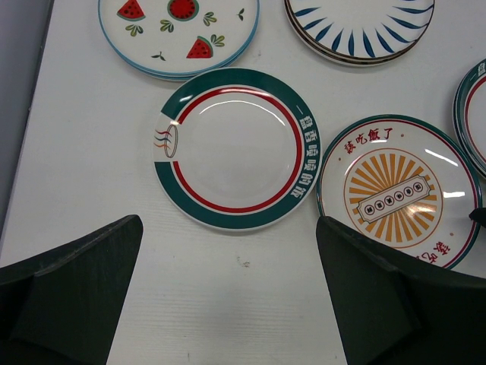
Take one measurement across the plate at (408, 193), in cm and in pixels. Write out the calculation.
True span ~ 19.4 cm
Edges: (326, 150), (471, 211)
Span in pixels = sqrt((471 - 326)**2 + (211 - 150)**2) = 157 px
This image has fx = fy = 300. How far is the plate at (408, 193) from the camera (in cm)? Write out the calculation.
Depth = focal length * true span / span in pixels = 300 * 19.4 / 157 = 37.1 cm
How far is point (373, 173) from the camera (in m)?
0.368
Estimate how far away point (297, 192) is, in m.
0.343
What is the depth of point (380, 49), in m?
0.387
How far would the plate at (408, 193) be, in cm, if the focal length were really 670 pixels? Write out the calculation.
Depth = focal length * true span / span in pixels = 670 * 19.4 / 157 = 82.8 cm
